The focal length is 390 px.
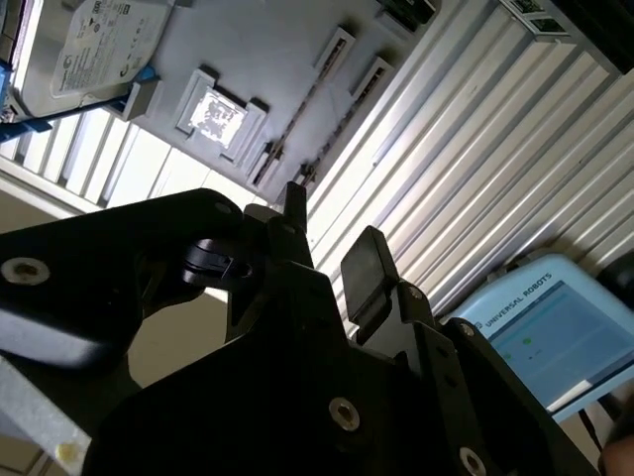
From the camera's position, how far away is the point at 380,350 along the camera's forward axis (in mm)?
109

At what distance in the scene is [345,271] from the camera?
0.523ft

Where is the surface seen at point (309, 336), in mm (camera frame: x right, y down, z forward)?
(-1, 19, 75)

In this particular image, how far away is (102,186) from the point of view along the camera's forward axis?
37.2 centimetres

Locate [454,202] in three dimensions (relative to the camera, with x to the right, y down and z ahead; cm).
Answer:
(13.2, -3.3, 37.5)

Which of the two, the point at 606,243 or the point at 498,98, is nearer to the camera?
the point at 498,98

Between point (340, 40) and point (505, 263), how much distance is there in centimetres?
27.6

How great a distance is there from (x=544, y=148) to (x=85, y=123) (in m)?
0.410

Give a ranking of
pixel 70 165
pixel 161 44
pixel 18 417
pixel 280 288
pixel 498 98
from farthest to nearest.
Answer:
pixel 70 165, pixel 498 98, pixel 161 44, pixel 280 288, pixel 18 417

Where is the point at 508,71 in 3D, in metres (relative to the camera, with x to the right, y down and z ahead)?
(0.158, -0.136, 0.319)

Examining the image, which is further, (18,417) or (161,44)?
(161,44)

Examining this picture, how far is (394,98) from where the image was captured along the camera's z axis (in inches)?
12.99

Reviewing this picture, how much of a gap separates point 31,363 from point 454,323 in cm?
10.2

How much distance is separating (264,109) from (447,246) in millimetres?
223

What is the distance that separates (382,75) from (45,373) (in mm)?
292

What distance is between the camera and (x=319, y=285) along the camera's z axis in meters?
0.092

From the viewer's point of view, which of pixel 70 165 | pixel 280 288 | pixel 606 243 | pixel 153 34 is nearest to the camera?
pixel 280 288

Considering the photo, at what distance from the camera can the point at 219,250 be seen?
0.101 m

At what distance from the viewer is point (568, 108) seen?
1.090 ft

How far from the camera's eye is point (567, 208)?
37.7 centimetres

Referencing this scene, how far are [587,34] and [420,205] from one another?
0.667 feet

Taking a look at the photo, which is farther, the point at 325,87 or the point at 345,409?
the point at 325,87

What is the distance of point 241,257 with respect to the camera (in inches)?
4.10
